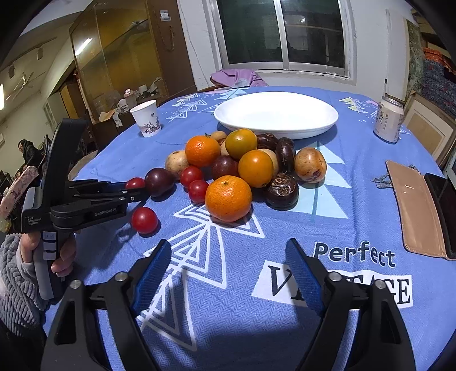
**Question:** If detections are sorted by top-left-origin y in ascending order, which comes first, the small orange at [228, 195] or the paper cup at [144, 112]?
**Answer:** the paper cup

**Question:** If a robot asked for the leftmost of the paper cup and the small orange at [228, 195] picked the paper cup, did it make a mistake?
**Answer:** no

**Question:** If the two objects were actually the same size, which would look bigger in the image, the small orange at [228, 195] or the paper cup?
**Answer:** the small orange

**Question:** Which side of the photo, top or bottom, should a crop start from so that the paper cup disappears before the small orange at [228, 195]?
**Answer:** top

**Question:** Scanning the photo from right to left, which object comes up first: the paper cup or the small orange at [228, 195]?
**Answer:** the small orange

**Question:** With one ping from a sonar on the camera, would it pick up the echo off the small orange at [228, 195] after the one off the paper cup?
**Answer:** no

